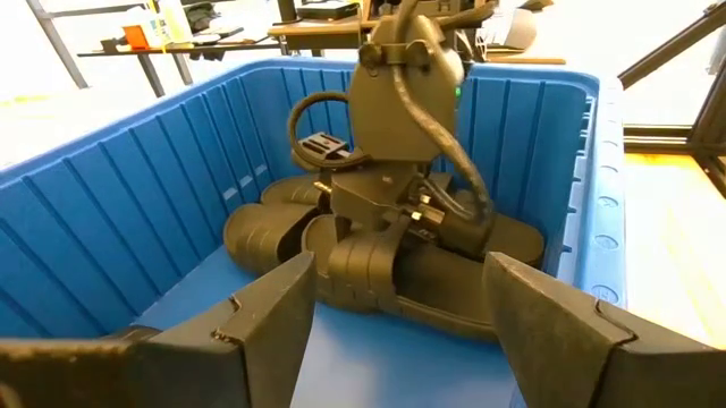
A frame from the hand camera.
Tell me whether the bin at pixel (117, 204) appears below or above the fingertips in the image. above
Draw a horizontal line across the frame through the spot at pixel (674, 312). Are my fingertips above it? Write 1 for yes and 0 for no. 1
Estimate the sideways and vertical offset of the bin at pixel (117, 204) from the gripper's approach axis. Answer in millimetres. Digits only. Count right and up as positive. [-227, -49]
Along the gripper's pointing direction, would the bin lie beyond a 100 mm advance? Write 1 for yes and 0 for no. 1
